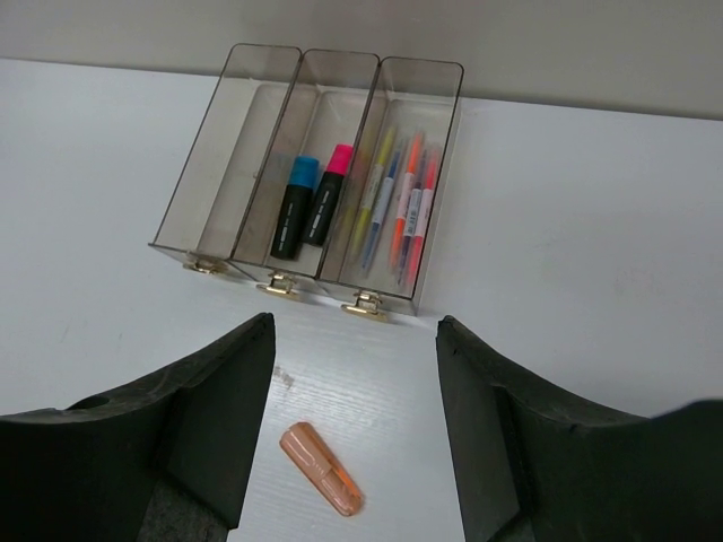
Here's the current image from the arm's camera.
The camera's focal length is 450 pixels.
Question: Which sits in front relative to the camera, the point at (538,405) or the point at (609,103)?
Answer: The point at (538,405).

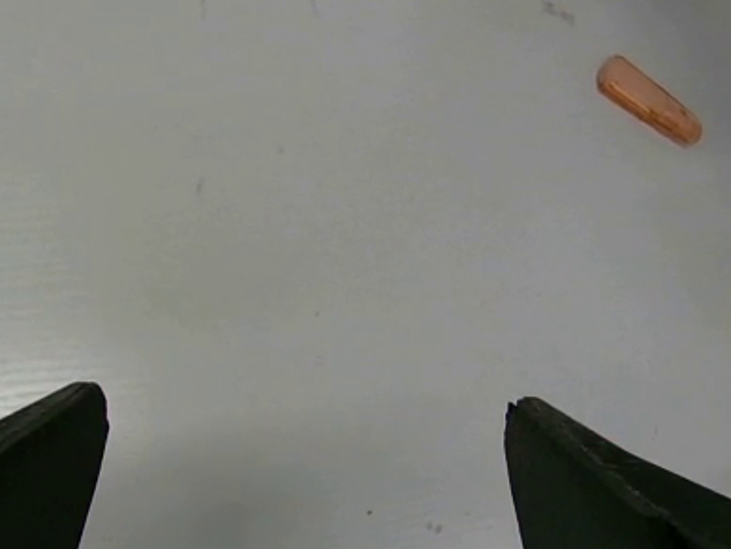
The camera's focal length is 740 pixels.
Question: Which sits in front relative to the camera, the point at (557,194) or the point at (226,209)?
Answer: The point at (226,209).

